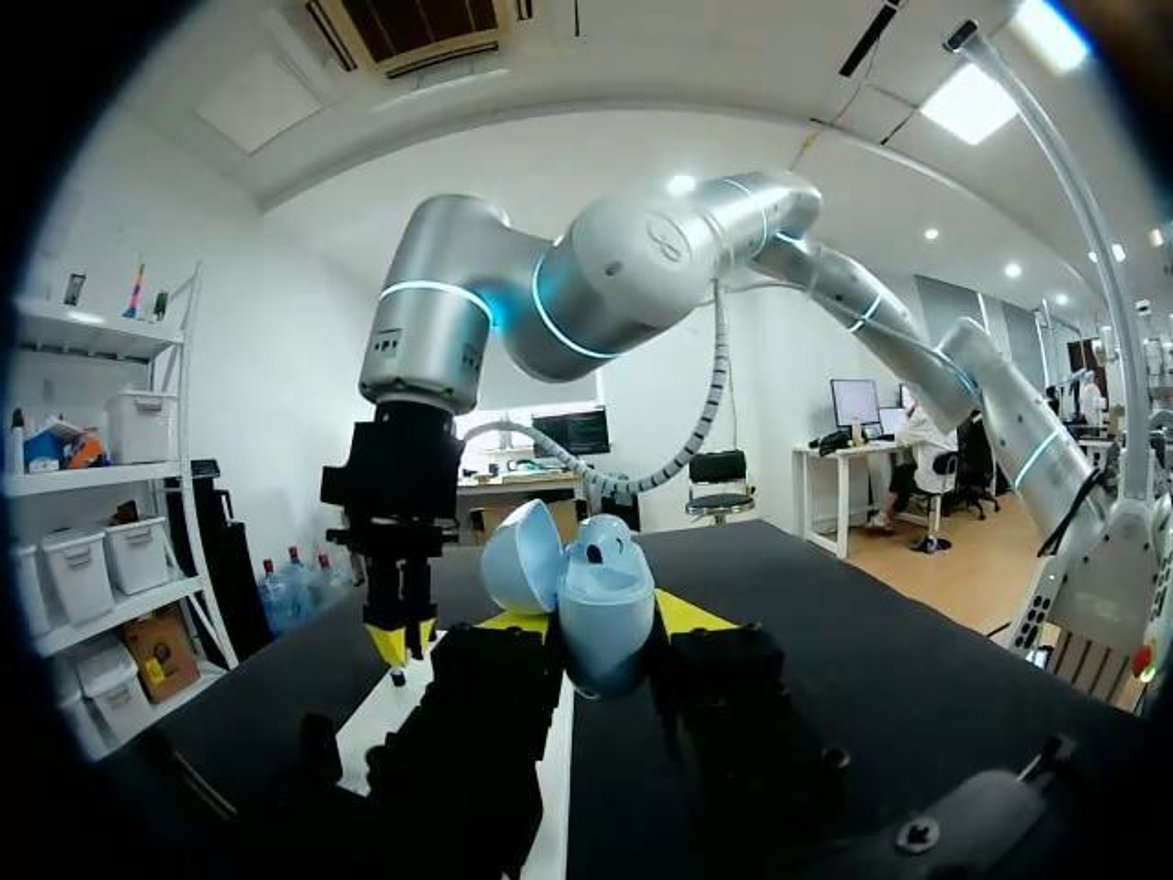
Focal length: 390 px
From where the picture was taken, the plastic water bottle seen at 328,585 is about 1440 millimeters away.
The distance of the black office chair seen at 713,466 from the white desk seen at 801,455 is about 1012 millimeters.
